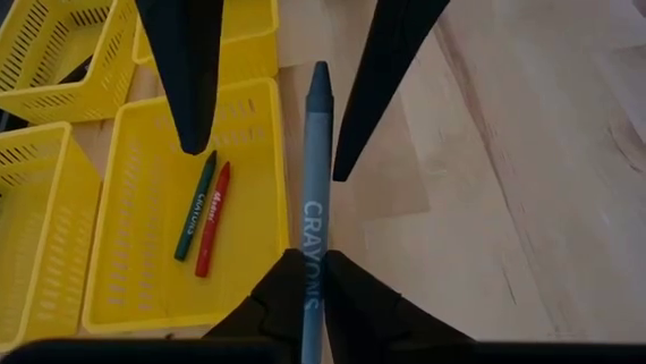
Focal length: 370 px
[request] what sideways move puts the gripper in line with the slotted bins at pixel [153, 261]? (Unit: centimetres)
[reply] 10.1 centimetres left.
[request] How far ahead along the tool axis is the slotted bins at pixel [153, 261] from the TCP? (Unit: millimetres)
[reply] 127 millimetres.
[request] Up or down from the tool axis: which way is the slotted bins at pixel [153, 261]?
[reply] Down.
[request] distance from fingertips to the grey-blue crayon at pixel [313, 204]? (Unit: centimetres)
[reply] 2.1 centimetres.
